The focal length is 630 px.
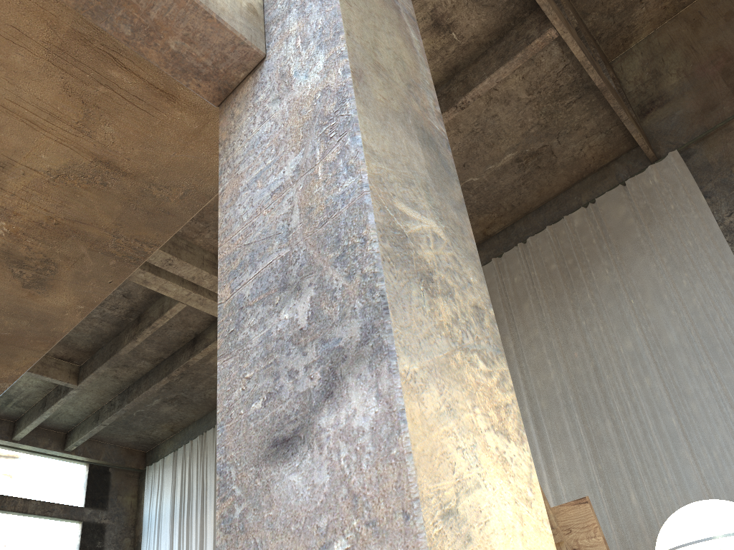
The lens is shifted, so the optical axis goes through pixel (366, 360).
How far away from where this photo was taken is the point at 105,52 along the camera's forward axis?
3.01 meters

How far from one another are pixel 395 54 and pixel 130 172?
185 cm

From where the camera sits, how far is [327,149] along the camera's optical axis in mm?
2023

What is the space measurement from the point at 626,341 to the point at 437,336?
924cm

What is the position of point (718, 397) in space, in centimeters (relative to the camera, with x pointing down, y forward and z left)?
(52, 892, -498)

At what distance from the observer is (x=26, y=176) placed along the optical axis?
358 centimetres

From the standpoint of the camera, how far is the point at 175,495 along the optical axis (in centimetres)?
1783

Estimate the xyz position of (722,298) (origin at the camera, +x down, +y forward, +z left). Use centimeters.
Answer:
(-90, 928, -523)

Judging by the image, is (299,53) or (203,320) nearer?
(299,53)

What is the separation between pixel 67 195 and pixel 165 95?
96cm

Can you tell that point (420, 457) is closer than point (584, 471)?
Yes

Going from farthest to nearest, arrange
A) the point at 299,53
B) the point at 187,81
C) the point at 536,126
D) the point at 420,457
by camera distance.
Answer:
the point at 536,126 → the point at 187,81 → the point at 299,53 → the point at 420,457

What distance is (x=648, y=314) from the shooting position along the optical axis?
10000mm

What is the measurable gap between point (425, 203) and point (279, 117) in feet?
2.21

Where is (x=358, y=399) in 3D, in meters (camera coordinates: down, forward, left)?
(0.10, 1.56, 0.02)

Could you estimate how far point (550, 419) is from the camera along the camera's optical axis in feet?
34.6

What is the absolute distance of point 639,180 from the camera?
35.6ft

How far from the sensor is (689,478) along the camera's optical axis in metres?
8.85

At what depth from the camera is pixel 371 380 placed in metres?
1.55

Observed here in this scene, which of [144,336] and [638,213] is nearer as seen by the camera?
[638,213]

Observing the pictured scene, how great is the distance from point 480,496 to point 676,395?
8.87 meters

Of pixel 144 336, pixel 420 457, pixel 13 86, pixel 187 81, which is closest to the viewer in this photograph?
pixel 420 457

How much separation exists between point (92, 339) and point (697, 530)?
1491 cm
